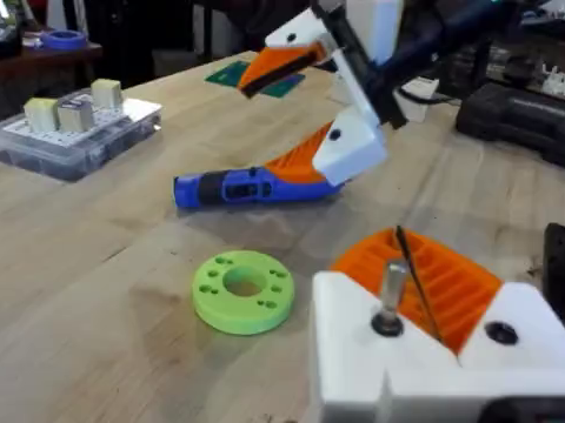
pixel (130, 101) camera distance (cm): 61.1
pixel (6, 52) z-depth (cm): 123.4
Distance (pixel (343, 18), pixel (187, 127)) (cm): 35.6
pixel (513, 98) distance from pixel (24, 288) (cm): 80.0
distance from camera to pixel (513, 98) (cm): 76.7
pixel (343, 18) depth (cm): 34.9
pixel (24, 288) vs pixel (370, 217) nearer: pixel (24, 288)
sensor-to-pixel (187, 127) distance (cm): 64.8
